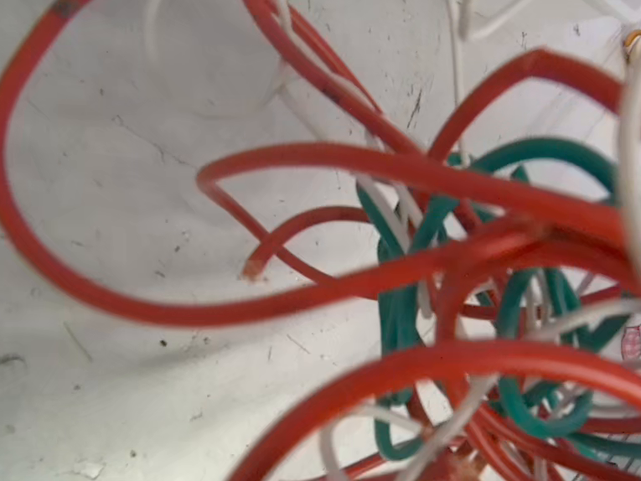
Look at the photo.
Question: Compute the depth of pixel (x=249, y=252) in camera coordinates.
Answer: Roughly 7.1 inches from the viewpoint.

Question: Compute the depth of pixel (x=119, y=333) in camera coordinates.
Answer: Roughly 5.8 inches from the viewpoint.

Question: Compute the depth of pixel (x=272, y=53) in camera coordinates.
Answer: Roughly 7.6 inches from the viewpoint.

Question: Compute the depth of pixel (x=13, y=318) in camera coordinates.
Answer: Roughly 5.1 inches from the viewpoint.

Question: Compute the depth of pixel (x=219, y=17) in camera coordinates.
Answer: Roughly 7.0 inches from the viewpoint.

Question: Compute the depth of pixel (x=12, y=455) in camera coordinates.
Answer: Roughly 5.0 inches from the viewpoint.

